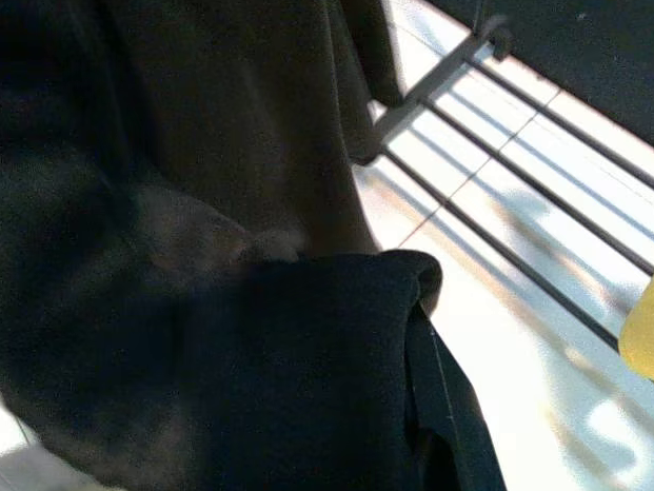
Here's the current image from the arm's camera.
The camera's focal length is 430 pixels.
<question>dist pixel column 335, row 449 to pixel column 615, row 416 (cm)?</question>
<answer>Approximately 62.8 cm.</answer>
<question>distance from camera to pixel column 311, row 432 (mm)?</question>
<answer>Approximately 75 mm.</answer>
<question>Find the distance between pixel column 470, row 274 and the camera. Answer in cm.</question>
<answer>Approximately 63.0 cm.</answer>
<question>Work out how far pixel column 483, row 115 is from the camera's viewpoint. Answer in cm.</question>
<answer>Approximately 73.6 cm.</answer>
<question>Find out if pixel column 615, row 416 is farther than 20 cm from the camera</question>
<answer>Yes.</answer>
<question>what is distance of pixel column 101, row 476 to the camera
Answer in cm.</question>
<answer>Approximately 9.2 cm.</answer>
